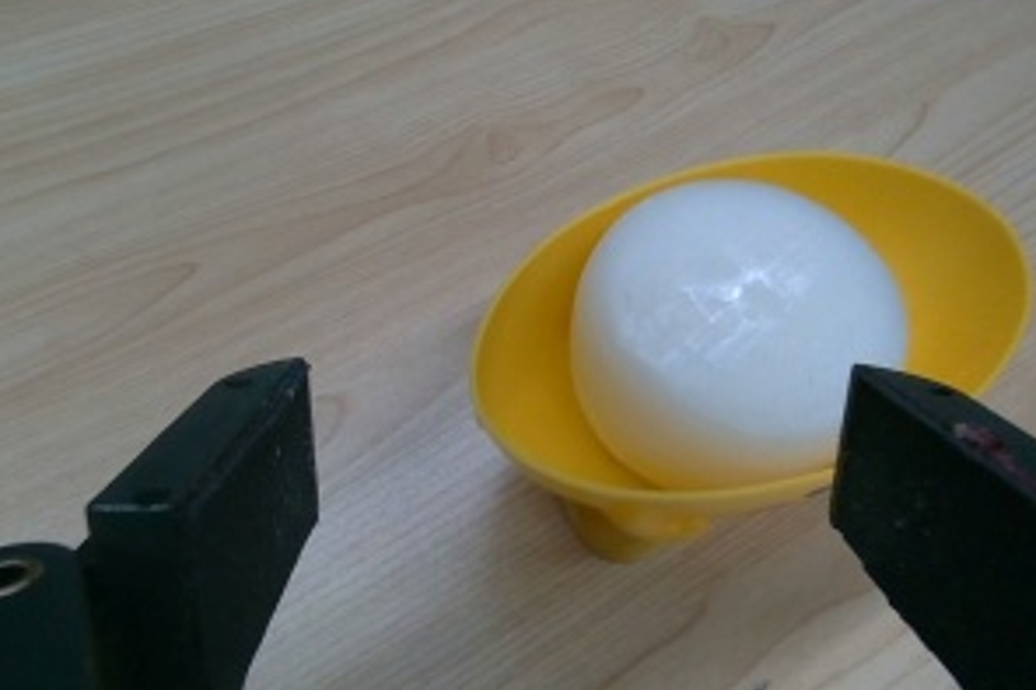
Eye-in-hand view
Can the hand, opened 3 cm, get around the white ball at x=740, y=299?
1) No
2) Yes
1)
